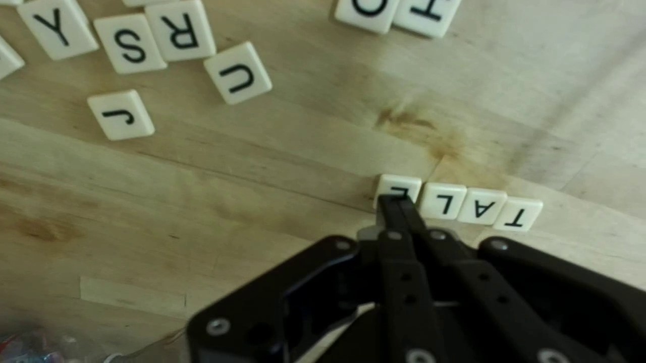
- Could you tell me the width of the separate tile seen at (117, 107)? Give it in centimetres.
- 1.9 centimetres
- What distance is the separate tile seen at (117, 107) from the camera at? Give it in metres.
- 0.141 metres
